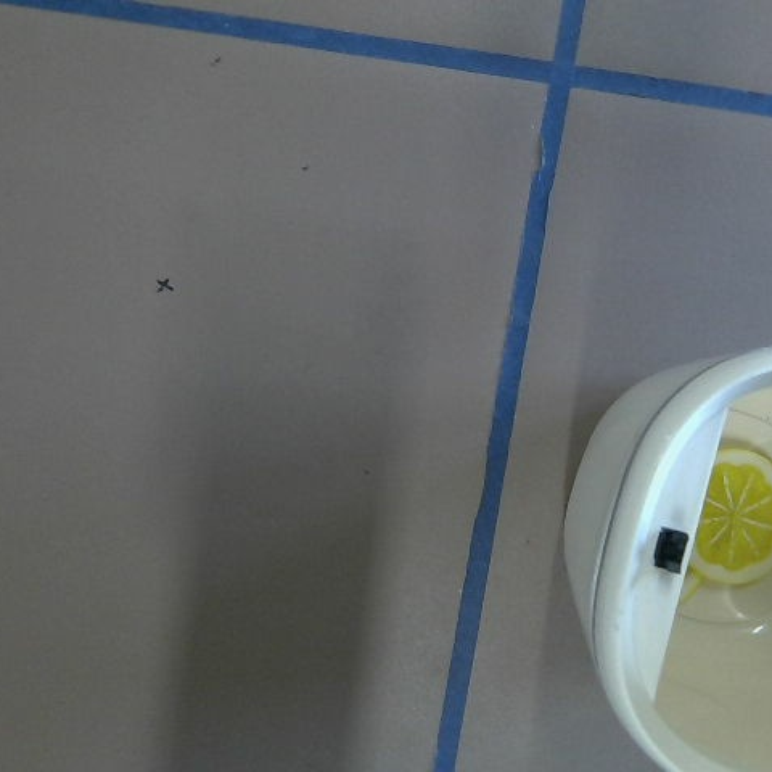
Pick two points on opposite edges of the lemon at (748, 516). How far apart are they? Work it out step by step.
Physical span ≈ 6.1 cm
Endpoints: (731, 585), (763, 457)
Apparent span = √((763 − 731)² + (585 − 457)²) = 132 px
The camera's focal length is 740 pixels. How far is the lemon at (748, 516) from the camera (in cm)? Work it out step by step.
Distance = focal length × physical span / apparent span = 740 × 6.1 / 132 = 34.2 cm
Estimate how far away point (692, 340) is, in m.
0.34
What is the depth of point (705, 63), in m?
0.34
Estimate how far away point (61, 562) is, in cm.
35.1
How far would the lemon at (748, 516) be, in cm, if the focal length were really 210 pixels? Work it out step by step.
Distance = focal length × physical span / apparent span = 210 × 6.1 / 132 = 9.7 cm
